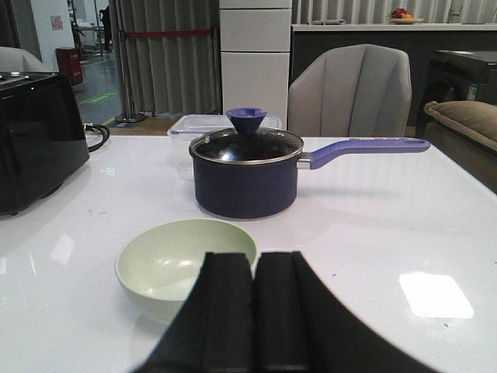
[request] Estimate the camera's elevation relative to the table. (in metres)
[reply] ~0.27 m
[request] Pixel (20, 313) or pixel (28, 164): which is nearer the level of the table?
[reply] pixel (20, 313)
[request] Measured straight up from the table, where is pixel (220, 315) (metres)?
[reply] ~0.20 m
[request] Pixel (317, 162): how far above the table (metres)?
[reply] ~0.07 m
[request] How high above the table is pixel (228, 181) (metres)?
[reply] ~0.06 m
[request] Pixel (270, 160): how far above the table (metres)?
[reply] ~0.09 m
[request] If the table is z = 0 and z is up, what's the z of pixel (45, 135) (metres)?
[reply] ~0.10 m
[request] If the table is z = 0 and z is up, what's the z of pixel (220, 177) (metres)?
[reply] ~0.06 m
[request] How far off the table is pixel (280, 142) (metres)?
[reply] ~0.09 m
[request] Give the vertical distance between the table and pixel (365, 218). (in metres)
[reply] ~0.00 m
